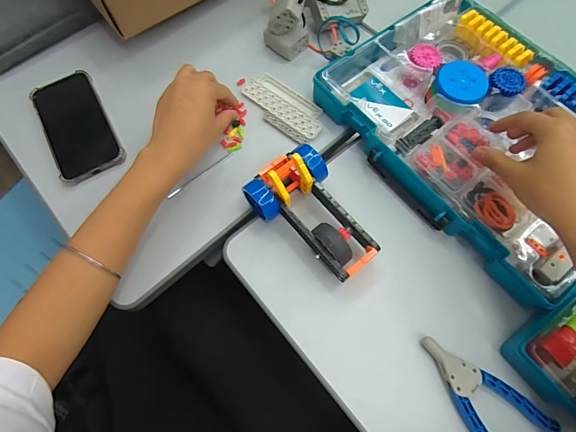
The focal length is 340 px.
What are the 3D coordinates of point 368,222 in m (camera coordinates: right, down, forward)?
(0.094, 0.008, 0.394)

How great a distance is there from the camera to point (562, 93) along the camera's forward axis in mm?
409

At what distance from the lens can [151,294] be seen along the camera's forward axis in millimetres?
376

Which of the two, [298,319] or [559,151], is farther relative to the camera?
[298,319]

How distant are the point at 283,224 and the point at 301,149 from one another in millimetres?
89

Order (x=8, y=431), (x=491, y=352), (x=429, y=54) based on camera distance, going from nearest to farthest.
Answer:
1. (x=8, y=431)
2. (x=491, y=352)
3. (x=429, y=54)

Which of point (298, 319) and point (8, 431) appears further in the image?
point (298, 319)

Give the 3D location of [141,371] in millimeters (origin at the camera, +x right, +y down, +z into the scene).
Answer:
(-211, 225, 486)

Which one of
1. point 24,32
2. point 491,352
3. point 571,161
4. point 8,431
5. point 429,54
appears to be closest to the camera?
point 8,431

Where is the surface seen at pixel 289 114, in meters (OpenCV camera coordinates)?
(0.002, -0.133, 0.441)

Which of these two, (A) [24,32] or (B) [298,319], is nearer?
(B) [298,319]

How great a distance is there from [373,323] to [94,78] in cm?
49.3

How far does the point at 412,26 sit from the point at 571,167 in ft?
0.93

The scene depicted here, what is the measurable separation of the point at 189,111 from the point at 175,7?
235 millimetres

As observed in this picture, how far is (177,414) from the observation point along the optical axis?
0.45m

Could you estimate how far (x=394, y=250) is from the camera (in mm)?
378

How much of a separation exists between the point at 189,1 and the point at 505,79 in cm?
43.8

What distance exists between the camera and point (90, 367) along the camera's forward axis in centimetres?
54.8

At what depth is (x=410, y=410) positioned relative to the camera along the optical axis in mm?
324

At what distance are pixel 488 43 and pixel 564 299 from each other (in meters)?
0.32

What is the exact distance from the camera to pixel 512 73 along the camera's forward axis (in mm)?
412

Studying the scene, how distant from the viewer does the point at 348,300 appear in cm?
36.3

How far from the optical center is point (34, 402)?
10.78 inches
